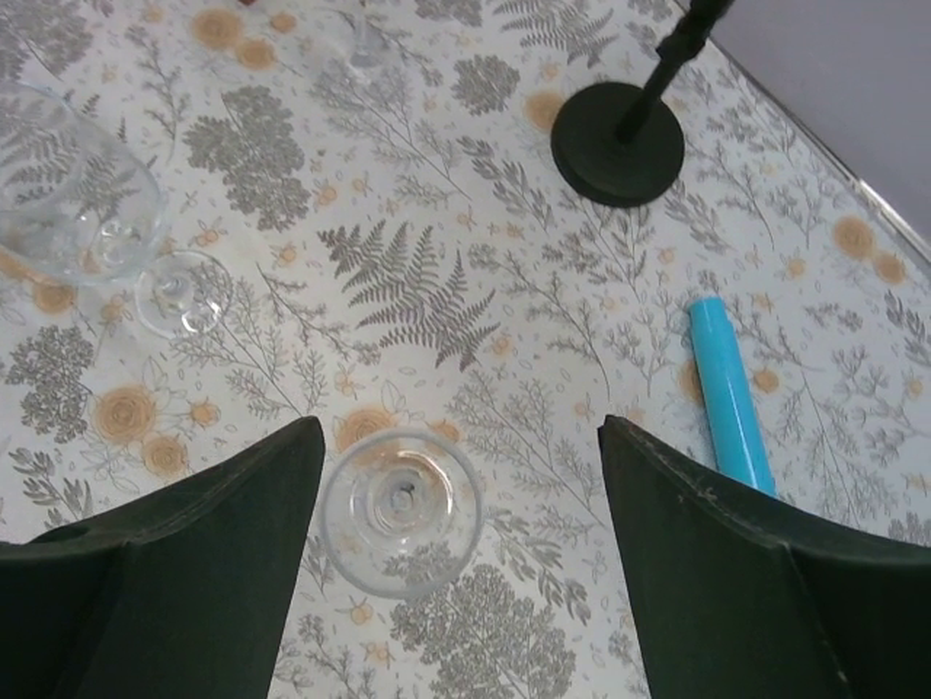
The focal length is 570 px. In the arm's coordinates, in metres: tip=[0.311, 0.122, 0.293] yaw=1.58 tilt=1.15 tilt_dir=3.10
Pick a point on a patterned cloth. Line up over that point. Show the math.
Patterned cloth: at (354, 204)
Where the gripper would land: (421, 483)
Gap right in the image ~ -0.060 m
Gap up in the image ~ 0.217 m
Image right, in the arm's axes = (cos(yaw), sin(yaw)) = (cos(1.58), sin(1.58)) = (-0.009, 1.000)
Image up, in the arm's axes = (-sin(yaw), cos(yaw)) = (-1.000, -0.009)
Move = gap right * image right + gap up * image up = -0.060 * (-0.009, 1.000) + 0.217 * (-1.000, -0.009) = (-0.216, -0.062) m
Goal = tip + move = (0.311, 0.122) + (-0.216, -0.062) = (0.095, 0.060) m
Distance to move = sqrt((-0.216)**2 + (-0.062)**2) = 0.225 m
Already lined up (within 0.02 m)? 0.225 >= 0.02, so no
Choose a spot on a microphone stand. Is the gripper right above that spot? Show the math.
Microphone stand: at (616, 139)
Where the gripper would land: (421, 483)
Gap right in the image ~ 0.153 m
Gap up in the image ~ 0.281 m
Image right, in the arm's axes = (cos(yaw), sin(yaw)) = (cos(1.58), sin(1.58)) = (-0.009, 1.000)
Image up, in the arm's axes = (-sin(yaw), cos(yaw)) = (-1.000, -0.009)
Move = gap right * image right + gap up * image up = 0.153 * (-0.009, 1.000) + 0.281 * (-1.000, -0.009) = (-0.282, 0.150) m
Goal = tip + move = (0.311, 0.122) + (-0.282, 0.150) = (0.029, 0.272) m
Distance to move = sqrt((-0.282)**2 + 0.150**2) = 0.319 m
Lined up (within 0.02 m)? 0.319 >= 0.02, so no
